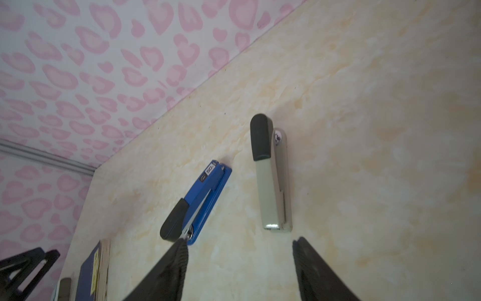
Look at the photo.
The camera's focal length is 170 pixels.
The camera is 10 inches above the work surface.
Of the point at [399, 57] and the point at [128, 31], the point at [128, 31] is higher.
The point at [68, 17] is 11 inches above the work surface.
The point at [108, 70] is 7 inches above the work surface.
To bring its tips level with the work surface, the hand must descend 6 inches.
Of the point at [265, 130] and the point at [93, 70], the point at [93, 70] is higher.
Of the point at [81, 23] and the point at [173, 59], the point at [173, 59] is lower.
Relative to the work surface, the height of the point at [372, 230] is 0 inches.
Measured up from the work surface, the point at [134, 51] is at 6 inches.
